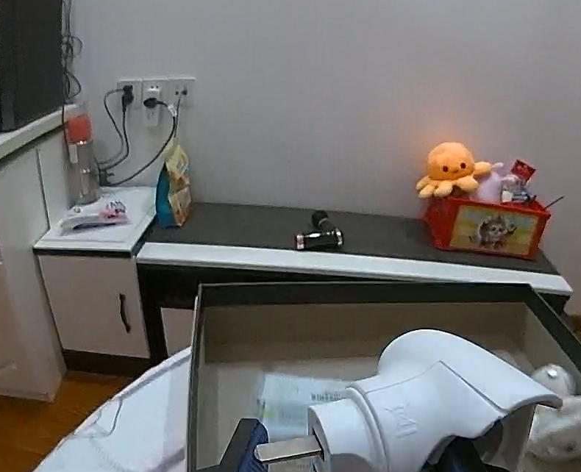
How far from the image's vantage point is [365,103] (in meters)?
1.271

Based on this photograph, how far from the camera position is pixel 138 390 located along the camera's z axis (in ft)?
0.975

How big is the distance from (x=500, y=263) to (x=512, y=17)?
0.747 metres

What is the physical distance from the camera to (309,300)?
33.5 cm

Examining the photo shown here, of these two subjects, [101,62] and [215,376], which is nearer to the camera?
[215,376]

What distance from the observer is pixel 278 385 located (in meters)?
0.264

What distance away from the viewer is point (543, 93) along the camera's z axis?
47.68 inches

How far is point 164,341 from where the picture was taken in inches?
47.27

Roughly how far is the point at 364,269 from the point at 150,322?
0.590 metres

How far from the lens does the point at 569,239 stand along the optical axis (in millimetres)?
1412

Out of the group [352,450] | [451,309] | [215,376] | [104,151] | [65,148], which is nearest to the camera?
[352,450]

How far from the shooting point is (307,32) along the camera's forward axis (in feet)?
3.907

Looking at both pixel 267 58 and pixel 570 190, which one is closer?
pixel 267 58

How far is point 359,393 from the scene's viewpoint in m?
0.102

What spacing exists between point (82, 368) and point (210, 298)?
1159 mm

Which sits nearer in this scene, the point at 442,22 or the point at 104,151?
the point at 442,22

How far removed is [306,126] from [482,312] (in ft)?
3.398

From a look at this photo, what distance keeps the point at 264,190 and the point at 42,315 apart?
753 millimetres

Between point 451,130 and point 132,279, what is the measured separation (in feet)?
3.274

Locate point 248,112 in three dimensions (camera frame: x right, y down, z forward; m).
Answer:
(-0.126, -0.363, 1.298)

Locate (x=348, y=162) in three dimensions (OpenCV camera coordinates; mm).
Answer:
(169, -225, 1350)

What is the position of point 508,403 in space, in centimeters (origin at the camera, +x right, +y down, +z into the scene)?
(4.9, 3.7, 8.9)

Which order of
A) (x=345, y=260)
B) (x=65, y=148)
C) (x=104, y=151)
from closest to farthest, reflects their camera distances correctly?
(x=345, y=260)
(x=65, y=148)
(x=104, y=151)
